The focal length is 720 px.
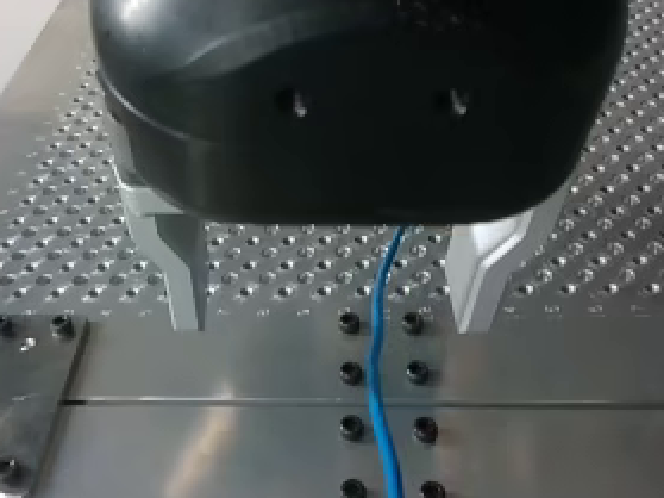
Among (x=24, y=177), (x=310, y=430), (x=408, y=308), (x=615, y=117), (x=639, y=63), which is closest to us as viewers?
(x=310, y=430)

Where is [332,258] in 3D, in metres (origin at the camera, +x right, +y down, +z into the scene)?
(0.000, 0.005, 0.388)

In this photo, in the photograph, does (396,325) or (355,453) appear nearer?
(355,453)

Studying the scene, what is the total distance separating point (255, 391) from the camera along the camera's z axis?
0.320 metres

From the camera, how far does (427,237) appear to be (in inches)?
15.71

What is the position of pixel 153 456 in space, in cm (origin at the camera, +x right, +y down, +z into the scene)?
(-7.5, 8.7, 29.5)

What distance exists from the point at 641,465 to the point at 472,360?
79mm

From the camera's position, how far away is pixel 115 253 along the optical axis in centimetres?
39.2

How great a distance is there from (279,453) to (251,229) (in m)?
0.147

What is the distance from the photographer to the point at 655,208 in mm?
416

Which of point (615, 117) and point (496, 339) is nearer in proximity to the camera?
point (496, 339)

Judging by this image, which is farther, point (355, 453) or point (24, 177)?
point (24, 177)

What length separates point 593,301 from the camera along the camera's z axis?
362 millimetres

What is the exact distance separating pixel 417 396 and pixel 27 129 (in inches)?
13.29

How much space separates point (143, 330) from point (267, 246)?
0.084 metres

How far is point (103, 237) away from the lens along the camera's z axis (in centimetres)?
40.3

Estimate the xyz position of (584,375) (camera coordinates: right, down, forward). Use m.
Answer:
(0.111, 0.056, 0.327)

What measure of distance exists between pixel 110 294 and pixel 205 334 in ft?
0.199

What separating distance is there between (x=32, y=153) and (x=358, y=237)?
0.231 metres

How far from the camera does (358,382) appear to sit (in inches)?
12.75

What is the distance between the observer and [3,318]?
343 mm

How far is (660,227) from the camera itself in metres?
0.402

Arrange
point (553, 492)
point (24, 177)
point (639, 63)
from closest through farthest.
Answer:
point (553, 492) < point (24, 177) < point (639, 63)
